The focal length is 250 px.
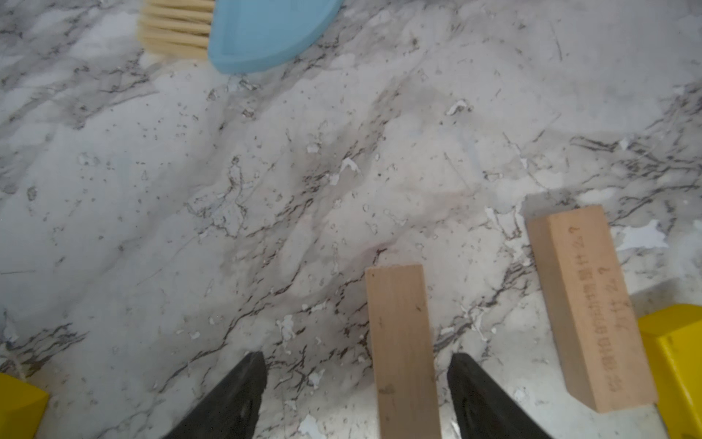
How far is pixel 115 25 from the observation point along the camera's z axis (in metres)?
0.14

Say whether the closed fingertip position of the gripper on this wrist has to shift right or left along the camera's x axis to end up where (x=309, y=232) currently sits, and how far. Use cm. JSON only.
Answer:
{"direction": "left", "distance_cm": 2.3}

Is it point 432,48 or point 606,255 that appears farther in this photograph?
point 432,48

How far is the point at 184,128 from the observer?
13.0cm

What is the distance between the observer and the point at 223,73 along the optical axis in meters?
0.13

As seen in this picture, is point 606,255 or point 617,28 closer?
point 606,255

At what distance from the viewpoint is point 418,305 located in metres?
0.10

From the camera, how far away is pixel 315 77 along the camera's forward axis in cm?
13.2

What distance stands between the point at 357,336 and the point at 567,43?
0.18 m

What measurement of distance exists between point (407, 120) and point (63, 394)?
0.21 metres

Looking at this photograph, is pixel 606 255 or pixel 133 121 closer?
pixel 606 255

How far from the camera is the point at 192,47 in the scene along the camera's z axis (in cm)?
13.0

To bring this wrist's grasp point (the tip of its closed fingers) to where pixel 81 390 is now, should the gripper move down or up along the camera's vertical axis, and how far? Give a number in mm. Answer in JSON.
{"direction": "down", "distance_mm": 24}

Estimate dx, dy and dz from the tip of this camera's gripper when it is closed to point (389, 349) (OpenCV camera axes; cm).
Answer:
(1.4, -0.4, 0.2)

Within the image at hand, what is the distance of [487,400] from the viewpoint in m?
0.07

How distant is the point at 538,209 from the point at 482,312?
5.6 centimetres

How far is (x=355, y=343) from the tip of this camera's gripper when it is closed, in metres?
0.02

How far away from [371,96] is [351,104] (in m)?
0.01

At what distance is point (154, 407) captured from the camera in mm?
116

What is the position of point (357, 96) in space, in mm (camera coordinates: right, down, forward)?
(2, -63, 130)

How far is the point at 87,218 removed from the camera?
0.414 feet

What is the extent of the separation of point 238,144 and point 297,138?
3.1cm

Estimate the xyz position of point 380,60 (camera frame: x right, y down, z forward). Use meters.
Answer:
(0.014, -0.082, 0.132)

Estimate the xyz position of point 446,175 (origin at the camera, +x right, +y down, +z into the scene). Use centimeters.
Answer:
(4.7, -2.3, 12.6)

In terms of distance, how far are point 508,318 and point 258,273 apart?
123 mm
